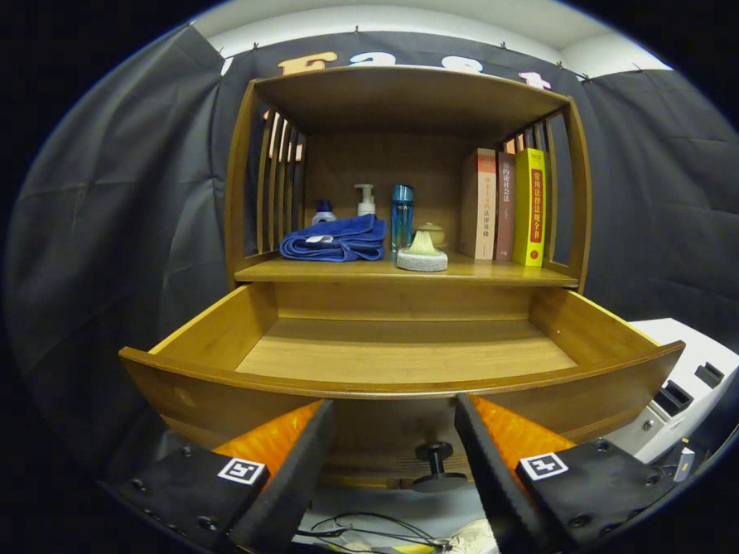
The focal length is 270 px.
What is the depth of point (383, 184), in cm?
65.5
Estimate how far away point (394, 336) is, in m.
0.440
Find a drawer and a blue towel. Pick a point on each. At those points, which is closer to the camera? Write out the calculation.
Drawer: at (384, 347), depth ~ 40.6 cm
Blue towel: at (359, 233), depth ~ 47.6 cm
Comparison: 40.6 < 47.6
Answer: drawer
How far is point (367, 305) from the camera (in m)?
0.489
